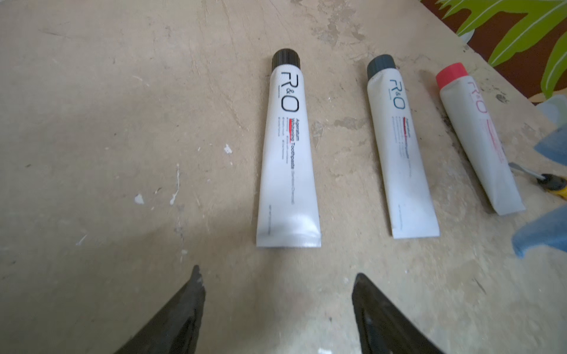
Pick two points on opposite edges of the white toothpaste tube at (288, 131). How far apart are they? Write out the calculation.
Actual size ≈ 16.2 cm
Edges: (288, 49), (288, 247)
Size in pixels = 247 - 49 = 198 px
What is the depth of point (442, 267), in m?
0.17
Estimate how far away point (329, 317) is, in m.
0.14
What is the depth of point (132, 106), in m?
0.17
